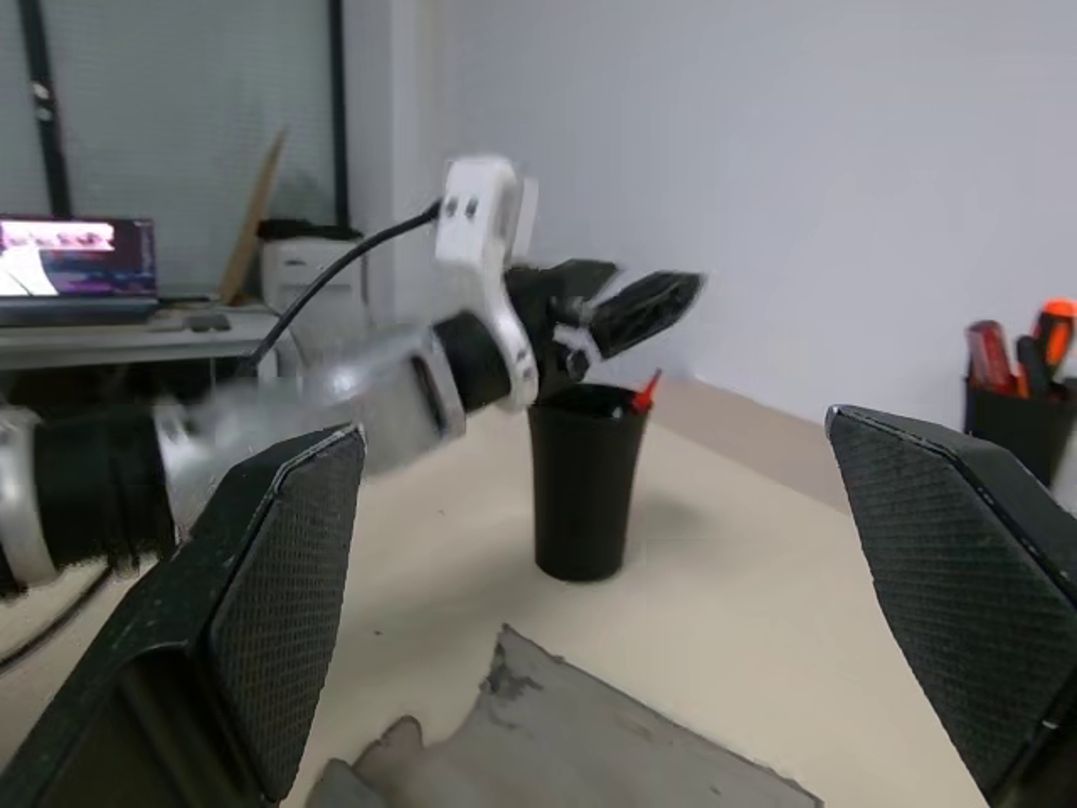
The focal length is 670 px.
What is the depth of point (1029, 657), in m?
0.062
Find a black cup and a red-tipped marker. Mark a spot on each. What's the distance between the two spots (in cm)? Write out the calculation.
Black cup: pixel (578, 531), depth: about 40.7 cm
Red-tipped marker: pixel (645, 399), depth: about 40.1 cm
Offset in the image plane: about 9.0 cm
Depth offset = 40.7 - 40.1 = 0.6 cm
Distance = sqrt(offset in the image plane^2 + depth offset^2) = sqrt(9.0^2 + 0.6^2) = 9.0 cm
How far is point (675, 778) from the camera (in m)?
0.255
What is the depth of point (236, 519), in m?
0.068
